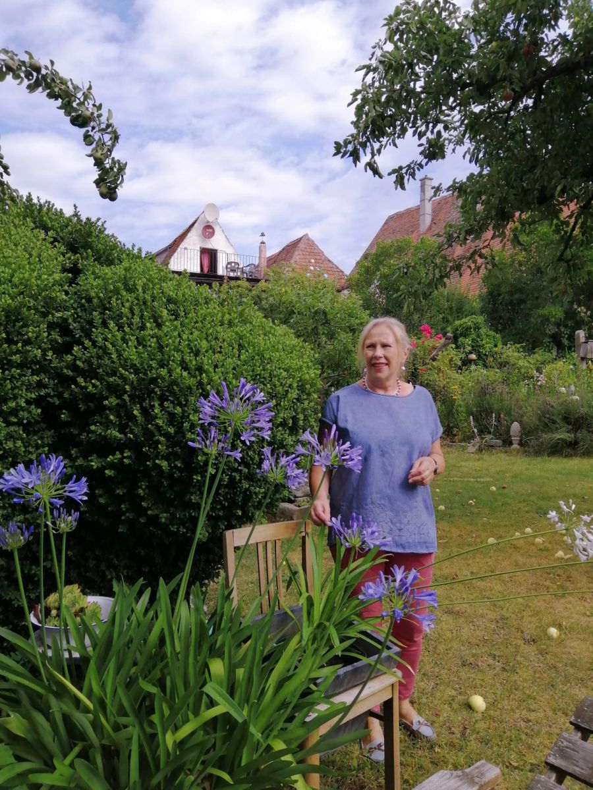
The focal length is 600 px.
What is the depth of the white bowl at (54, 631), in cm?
247.1
